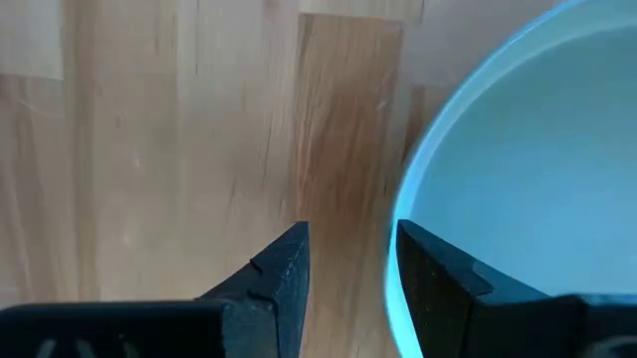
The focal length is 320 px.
How far from the camera would you say the surface at (513, 172) is in cm? Reply in plain English.
Answer: The range from the camera to the surface at (513, 172) is 12.5 cm.
Straight-line distance, the surface at (513, 172) to the surface at (497, 246) in cm? Reply in plain English.
Answer: The surface at (497, 246) lies at a distance from the surface at (513, 172) of about 3.1 cm.
If I'm looking through this camera, how far away is the surface at (16, 237) in cm? Reply in plain English.
Answer: Measured from the camera, the surface at (16, 237) is 13.6 cm away.
